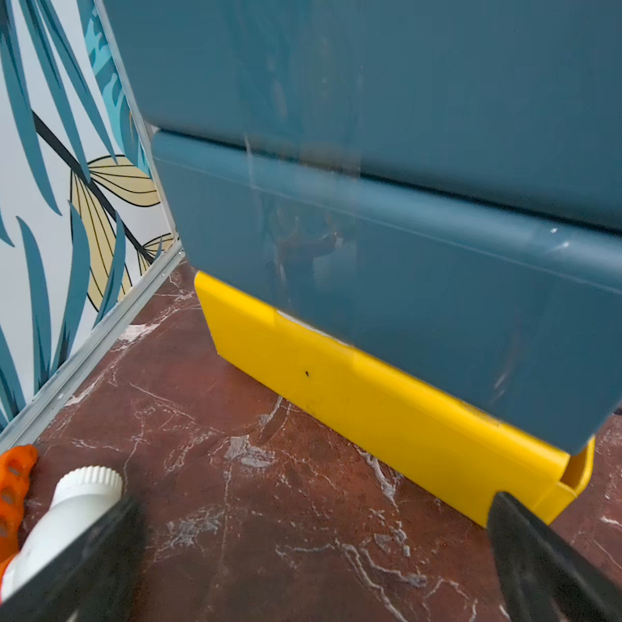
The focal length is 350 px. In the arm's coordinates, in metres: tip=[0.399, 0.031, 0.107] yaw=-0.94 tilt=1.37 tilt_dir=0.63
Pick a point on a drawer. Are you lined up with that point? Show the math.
Drawer: at (409, 241)
Going straight down, the gripper lands at: (319, 610)
Gap right in the image ≈ 0.031 m
Gap up in the image ≈ 0.054 m
Image right, in the arm's axes = (cos(yaw), sin(yaw)) = (cos(-0.94), sin(-0.94)) = (0.590, -0.808)
Image up, in the arm's axes = (-sin(yaw), cos(yaw)) = (0.808, 0.590)
Move = gap right · image right + gap up · image up = 0.031 · (0.590, -0.808) + 0.054 · (0.808, 0.590) = (0.062, 0.007) m
Target = tip + move = (0.399, 0.031) + (0.062, 0.007) = (0.461, 0.038) m
Length of the move = √(0.062² + 0.007²) = 0.062 m
Lined up (within 0.02 m)? 0.062 ≥ 0.02, so no
